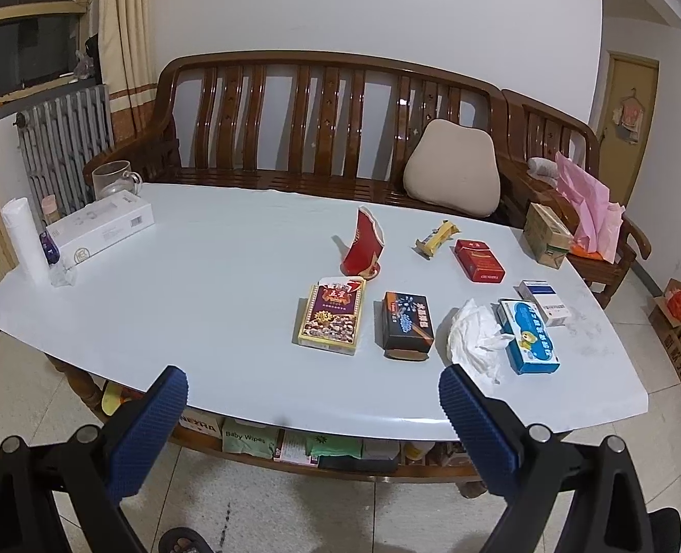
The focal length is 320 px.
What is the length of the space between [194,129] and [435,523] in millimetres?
1815

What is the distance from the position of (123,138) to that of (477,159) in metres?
1.531

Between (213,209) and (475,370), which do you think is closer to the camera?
(475,370)

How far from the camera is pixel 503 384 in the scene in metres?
0.306

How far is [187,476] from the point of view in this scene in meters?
0.581

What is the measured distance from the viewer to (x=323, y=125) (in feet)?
4.218

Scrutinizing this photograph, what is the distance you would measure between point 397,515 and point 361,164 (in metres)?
1.400

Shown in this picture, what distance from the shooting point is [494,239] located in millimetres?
581

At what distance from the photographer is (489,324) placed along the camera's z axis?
1.140 ft

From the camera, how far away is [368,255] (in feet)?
1.324

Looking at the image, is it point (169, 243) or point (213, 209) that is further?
point (213, 209)

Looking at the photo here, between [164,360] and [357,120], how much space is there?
129.6 cm

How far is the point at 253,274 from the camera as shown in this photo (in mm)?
409

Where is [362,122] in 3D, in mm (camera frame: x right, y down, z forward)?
(113, -716, 1346)

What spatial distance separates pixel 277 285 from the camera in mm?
400

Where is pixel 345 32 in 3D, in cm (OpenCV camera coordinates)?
(5.1, -110.9, 111.9)

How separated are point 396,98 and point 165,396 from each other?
1.513m

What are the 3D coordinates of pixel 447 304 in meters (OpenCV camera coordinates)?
(0.145, 0.038, 0.407)

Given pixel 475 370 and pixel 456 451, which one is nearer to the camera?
pixel 475 370

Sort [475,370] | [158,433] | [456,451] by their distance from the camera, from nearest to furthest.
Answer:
1. [158,433]
2. [475,370]
3. [456,451]

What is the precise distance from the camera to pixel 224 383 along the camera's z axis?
277 mm

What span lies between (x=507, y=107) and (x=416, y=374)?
1.431m

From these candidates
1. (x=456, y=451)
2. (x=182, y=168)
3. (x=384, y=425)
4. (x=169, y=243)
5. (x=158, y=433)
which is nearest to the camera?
(x=158, y=433)
